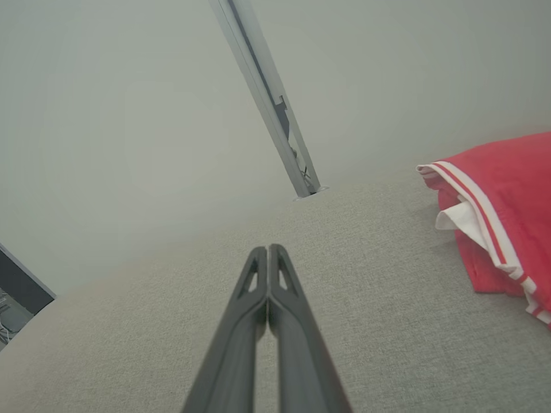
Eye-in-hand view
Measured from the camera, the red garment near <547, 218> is 206 mm away.
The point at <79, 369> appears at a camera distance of 346 mm.
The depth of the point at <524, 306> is 197 mm.
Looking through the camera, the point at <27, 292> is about 1497 mm away.
